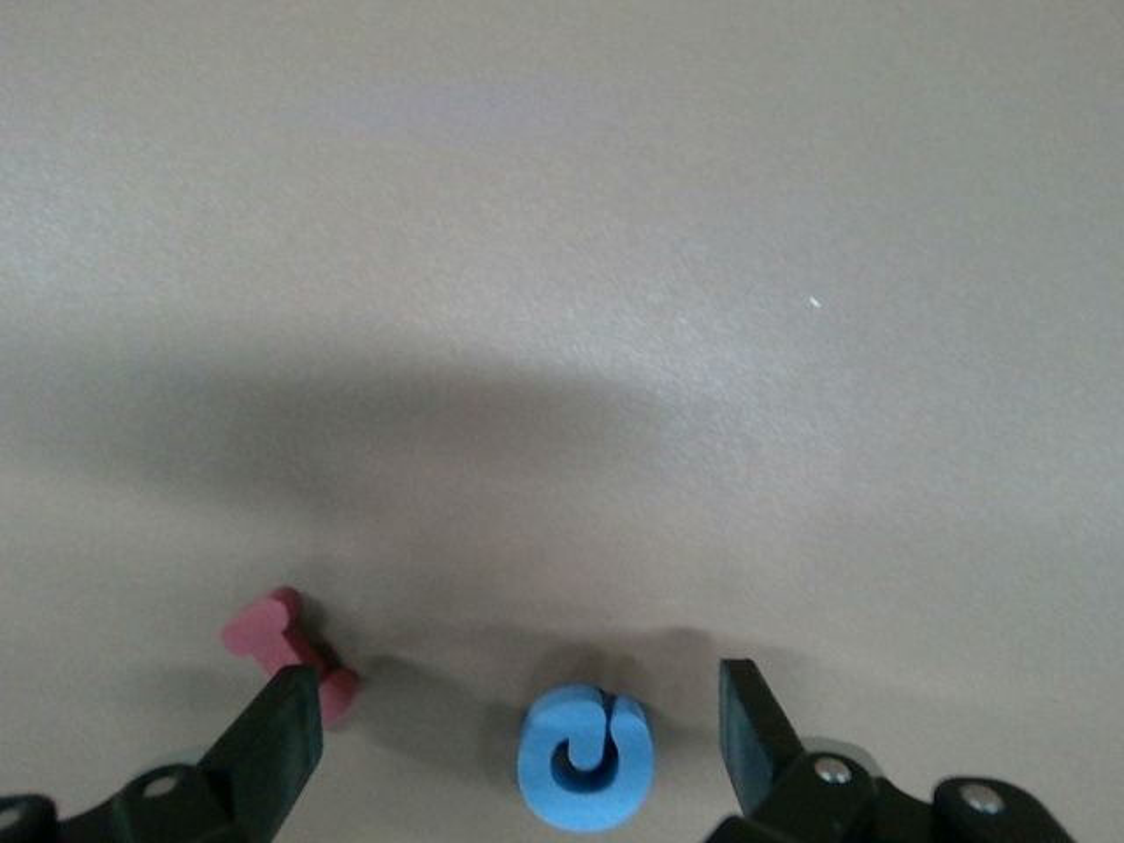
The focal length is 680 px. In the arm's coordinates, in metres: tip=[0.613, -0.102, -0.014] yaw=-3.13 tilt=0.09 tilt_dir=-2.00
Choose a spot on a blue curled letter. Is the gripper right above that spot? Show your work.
Blue curled letter: pixel (587, 754)
Going straight down, the gripper lands at: (521, 671)
Gap right in the image ≈ 0.015 m
Gap up in the image ≈ -0.014 m
Image right, in the arm's axes = (cos(yaw), sin(yaw)) = (cos(-3.13), sin(-3.13)) = (-1.000, -0.012)
Image up, in the arm's axes = (-sin(yaw), cos(yaw)) = (0.012, -1.000)
Move = gap right * image right + gap up * image up = 0.015 * (-1.000, -0.012) + (-0.014) * (0.012, -1.000) = (-0.015, 0.014) m
Goal = tip + move = (0.613, -0.102) + (-0.015, 0.014) = (0.598, -0.088) m
Length of the move = sqrt((-0.015)^2 + 0.014^2) = 0.021 m
Lined up (within 0.02 m)? 0.021 >= 0.02, so no
